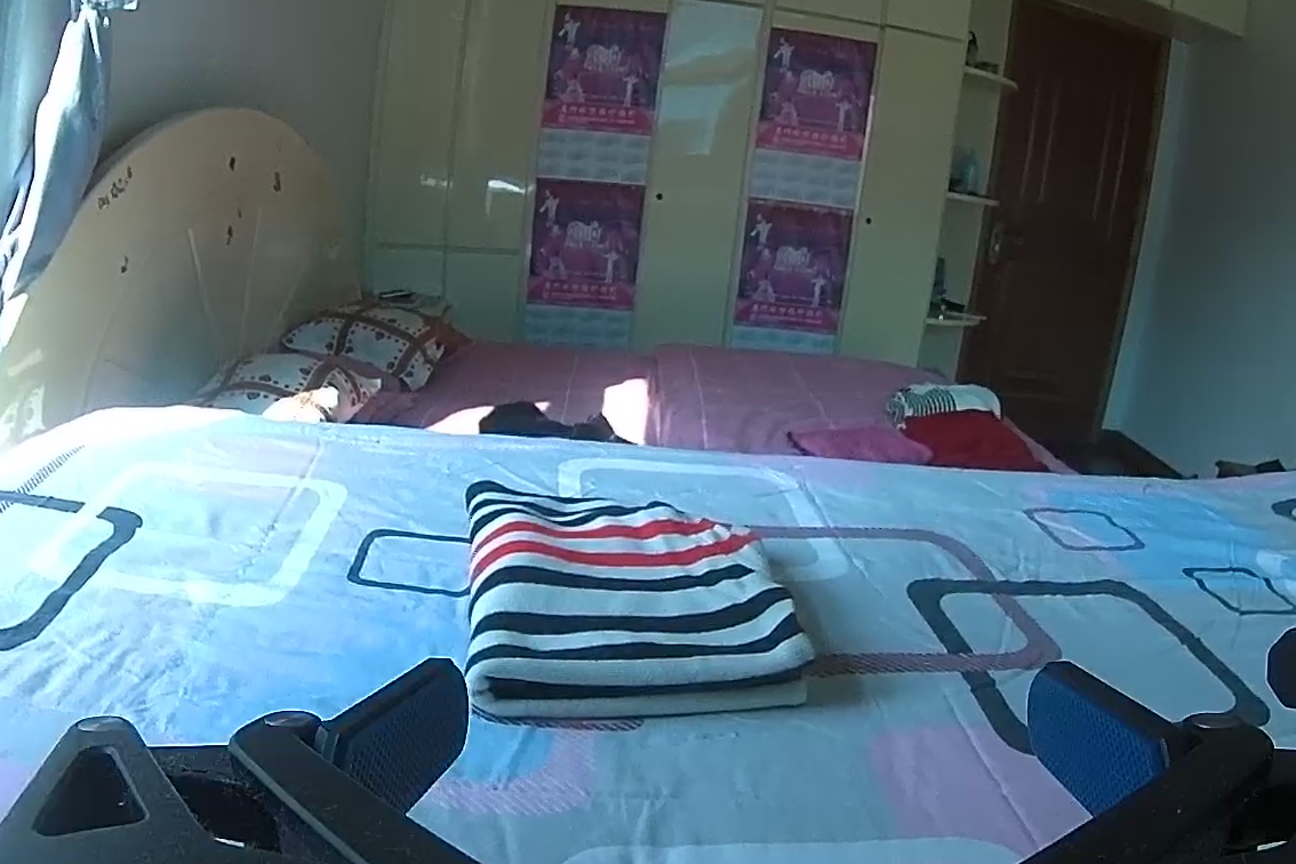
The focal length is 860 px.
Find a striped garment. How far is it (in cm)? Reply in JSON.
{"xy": [624, 604], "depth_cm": 56.3}
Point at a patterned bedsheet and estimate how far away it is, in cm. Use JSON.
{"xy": [180, 588], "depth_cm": 53.3}
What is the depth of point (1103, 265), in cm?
374.5
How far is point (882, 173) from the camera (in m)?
2.984
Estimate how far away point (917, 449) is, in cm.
172.7
